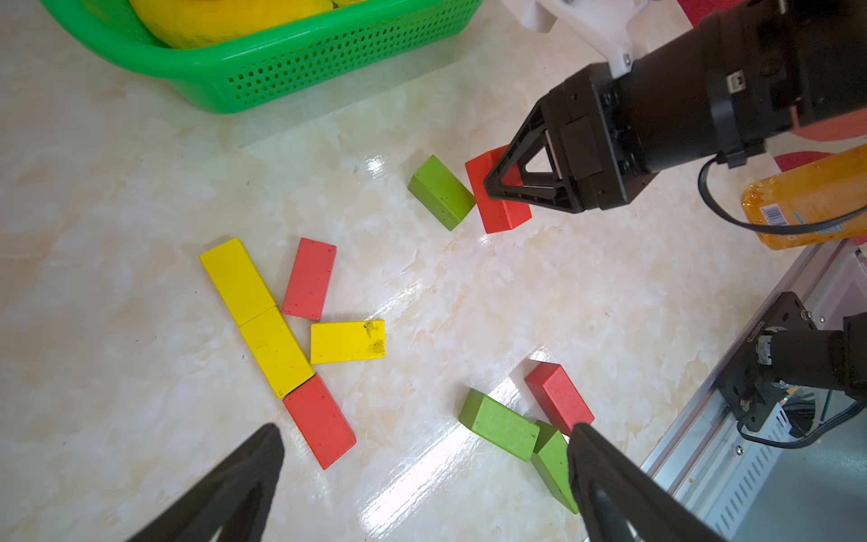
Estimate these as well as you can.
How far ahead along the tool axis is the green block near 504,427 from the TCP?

4.3 in.

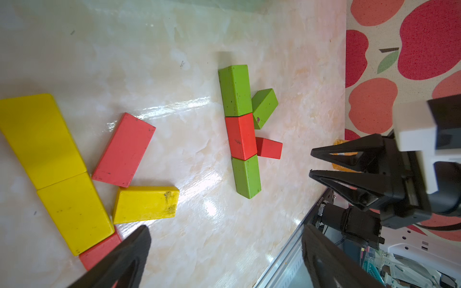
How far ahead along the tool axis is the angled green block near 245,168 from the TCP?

5.2 in.

